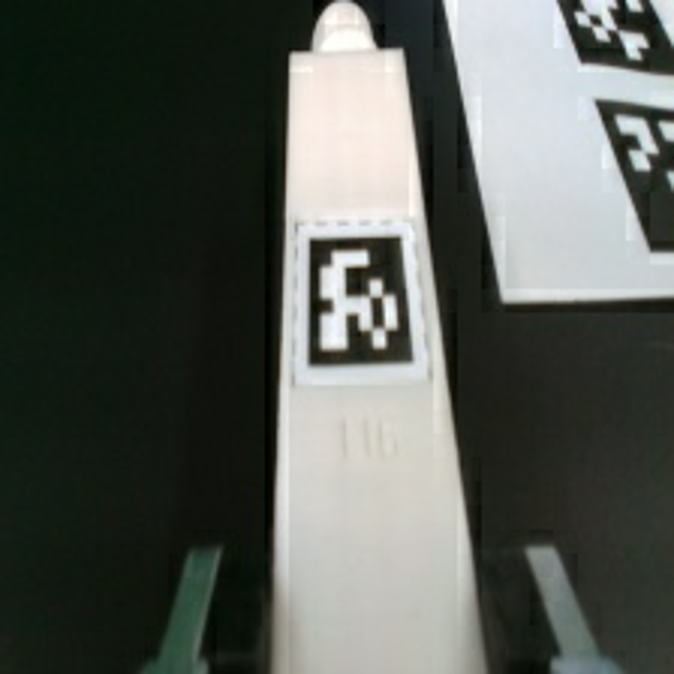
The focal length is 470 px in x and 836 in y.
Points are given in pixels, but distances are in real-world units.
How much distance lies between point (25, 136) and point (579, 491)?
0.611 ft

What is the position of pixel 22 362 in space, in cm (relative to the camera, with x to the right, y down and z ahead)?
(-8.7, 0.5, 12.9)

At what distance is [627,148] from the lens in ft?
0.588

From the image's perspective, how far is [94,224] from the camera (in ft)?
0.493

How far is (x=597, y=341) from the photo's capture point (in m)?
0.142

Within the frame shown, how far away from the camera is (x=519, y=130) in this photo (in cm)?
18.0

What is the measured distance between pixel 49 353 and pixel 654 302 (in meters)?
0.180

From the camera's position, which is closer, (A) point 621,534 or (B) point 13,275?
(A) point 621,534

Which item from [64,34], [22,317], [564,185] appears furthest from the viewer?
[64,34]

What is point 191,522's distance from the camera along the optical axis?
0.115 metres

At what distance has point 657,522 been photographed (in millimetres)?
121

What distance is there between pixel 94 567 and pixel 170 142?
0.294 ft

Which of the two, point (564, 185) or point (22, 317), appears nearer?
point (22, 317)

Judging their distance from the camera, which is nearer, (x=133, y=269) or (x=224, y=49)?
(x=133, y=269)

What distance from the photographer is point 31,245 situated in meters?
0.146

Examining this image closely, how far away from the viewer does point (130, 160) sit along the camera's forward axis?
6.40 inches

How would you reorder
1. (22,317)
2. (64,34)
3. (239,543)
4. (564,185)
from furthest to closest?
(64,34), (564,185), (22,317), (239,543)

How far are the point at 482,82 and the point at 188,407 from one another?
135mm

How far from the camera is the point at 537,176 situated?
170 mm

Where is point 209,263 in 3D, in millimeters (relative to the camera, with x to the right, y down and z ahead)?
(-41, -12, 147)

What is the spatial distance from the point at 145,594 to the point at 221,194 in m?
0.078

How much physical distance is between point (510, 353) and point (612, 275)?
0.141 feet

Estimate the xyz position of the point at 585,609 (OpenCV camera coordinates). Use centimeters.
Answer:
(5.7, 3.7, 11.2)
